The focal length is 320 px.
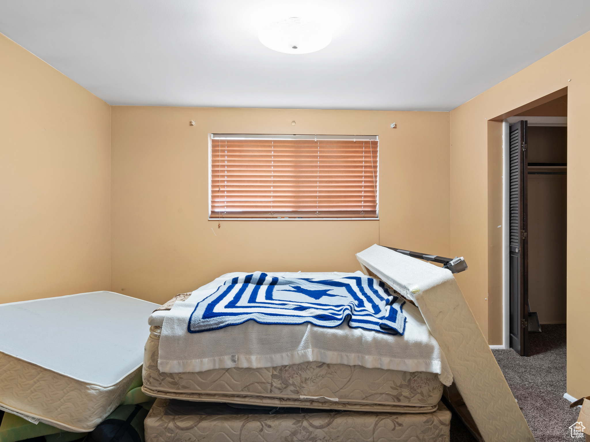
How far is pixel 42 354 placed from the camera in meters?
1.59

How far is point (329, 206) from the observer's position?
340cm

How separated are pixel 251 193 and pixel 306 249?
0.83m

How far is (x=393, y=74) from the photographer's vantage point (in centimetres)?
250

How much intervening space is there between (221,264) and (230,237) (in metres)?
0.29

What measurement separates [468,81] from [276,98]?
5.42 feet

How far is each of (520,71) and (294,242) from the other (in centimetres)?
237

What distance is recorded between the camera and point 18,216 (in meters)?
2.15

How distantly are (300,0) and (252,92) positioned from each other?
1292mm

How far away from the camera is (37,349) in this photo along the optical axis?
162 cm

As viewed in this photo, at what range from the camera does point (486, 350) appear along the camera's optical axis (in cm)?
157

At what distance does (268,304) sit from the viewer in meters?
1.89

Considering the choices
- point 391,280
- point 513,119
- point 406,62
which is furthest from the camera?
point 513,119

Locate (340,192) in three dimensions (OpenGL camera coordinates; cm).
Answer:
(48, 30, -342)

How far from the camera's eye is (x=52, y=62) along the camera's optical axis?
2.32 m

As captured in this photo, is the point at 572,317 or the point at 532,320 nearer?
the point at 572,317

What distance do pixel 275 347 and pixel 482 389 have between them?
1.02 m

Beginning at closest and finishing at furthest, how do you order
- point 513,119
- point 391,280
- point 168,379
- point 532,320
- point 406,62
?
point 168,379, point 391,280, point 406,62, point 513,119, point 532,320

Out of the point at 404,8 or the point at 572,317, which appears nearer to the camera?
the point at 404,8

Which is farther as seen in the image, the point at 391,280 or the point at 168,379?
the point at 391,280

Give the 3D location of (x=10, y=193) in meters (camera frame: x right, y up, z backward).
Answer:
(-1.86, 0.18, -2.09)

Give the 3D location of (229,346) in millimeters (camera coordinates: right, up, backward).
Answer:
(-319, -607, -1555)

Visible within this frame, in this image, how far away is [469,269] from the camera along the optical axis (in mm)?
3154
